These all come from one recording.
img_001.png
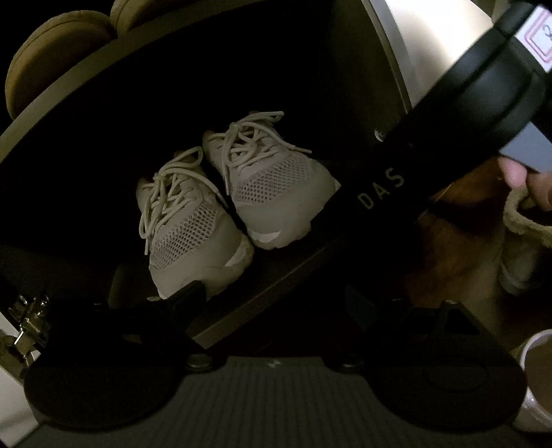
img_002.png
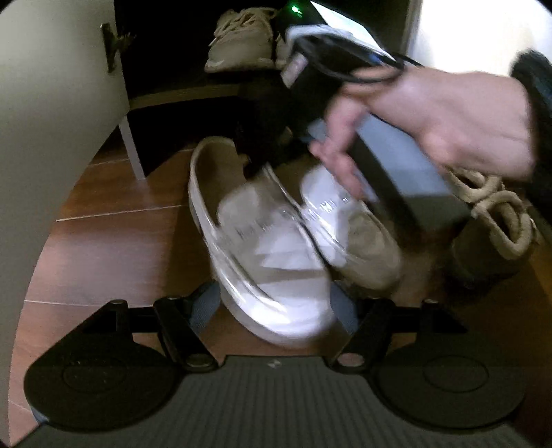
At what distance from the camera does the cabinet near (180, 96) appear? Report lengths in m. Roughly 0.311 m.
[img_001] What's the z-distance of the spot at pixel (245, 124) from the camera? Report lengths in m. I'd estimate 0.247 m.
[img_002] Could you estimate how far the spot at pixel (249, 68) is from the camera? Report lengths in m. About 0.311 m.
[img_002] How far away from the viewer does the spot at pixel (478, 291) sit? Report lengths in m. The spot at pixel (478, 291) sits about 0.253 m away.
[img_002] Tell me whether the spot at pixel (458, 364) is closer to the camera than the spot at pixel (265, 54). Yes
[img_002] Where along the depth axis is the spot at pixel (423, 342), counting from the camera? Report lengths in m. Its depth is about 0.062 m.
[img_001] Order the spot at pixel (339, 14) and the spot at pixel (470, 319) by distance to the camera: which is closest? The spot at pixel (470, 319) is nearer the lens.
